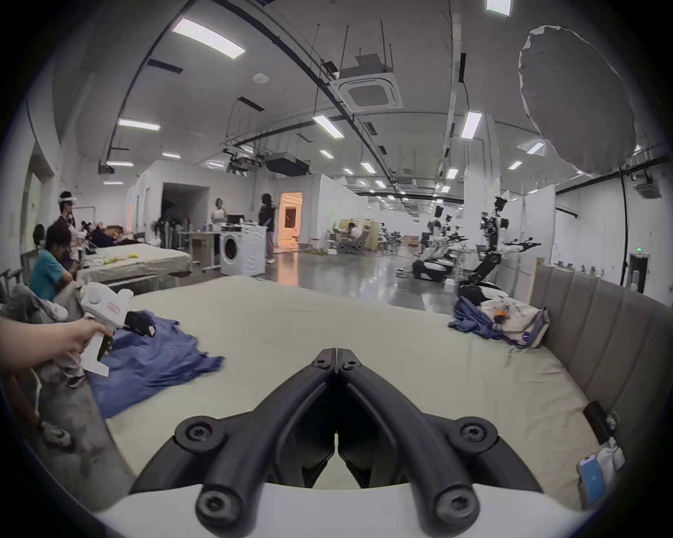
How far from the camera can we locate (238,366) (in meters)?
0.458

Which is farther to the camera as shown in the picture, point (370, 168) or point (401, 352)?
point (370, 168)

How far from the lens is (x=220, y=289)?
3.515 ft

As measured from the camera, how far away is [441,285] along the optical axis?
11.609 feet

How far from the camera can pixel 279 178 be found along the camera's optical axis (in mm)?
7492

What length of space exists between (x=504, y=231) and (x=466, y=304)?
1.713 m

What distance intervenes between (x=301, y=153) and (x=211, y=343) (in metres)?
8.100

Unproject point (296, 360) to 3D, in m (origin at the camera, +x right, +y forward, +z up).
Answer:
(-0.115, 0.533, -0.263)

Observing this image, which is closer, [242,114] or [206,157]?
[242,114]

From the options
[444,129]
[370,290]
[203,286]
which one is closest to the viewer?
[203,286]

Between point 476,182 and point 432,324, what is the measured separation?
604.1cm

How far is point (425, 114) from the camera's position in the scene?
478.3 centimetres

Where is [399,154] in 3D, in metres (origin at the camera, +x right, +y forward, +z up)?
(2.490, 6.855, 4.549)

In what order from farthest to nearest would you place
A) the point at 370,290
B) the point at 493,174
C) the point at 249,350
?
the point at 493,174
the point at 370,290
the point at 249,350

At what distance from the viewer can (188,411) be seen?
26.7 cm

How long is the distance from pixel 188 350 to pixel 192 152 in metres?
8.387

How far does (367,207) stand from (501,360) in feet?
24.507

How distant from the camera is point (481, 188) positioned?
14.957ft

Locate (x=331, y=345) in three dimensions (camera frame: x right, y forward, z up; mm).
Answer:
(-18, 632, -253)

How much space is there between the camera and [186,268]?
1557 millimetres

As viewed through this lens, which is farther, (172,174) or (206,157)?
(206,157)

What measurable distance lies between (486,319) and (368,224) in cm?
659.8

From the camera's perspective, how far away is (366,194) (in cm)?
749.0
